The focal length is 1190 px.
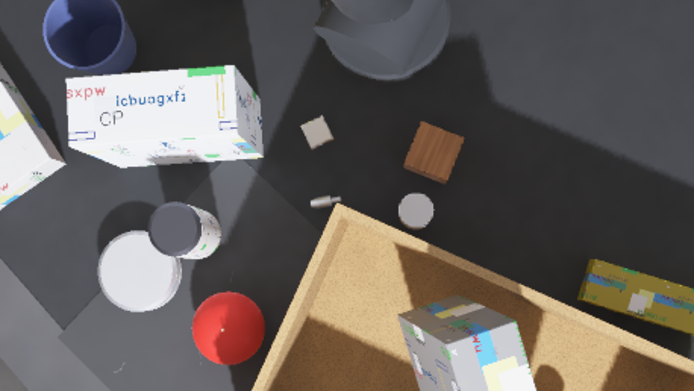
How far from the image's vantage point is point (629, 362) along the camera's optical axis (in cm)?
123.9

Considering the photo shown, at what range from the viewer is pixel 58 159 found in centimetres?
125.5

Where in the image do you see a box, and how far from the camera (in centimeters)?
(679,308), 120.8 centimeters

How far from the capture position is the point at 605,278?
3.981 ft

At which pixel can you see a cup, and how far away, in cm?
[90,32], 128.3 cm

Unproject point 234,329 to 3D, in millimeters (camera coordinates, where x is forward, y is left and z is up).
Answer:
(1192, 113, -135)

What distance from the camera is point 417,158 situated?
1.219m

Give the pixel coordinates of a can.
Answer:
(137, 273)

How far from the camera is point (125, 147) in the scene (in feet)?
3.638

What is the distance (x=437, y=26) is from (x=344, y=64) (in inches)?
3.99

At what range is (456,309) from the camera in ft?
3.606

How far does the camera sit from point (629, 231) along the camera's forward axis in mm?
1252

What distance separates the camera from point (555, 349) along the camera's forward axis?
1.242 metres

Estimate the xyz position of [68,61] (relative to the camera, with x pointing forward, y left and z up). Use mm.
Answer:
(1201, 283, 137)
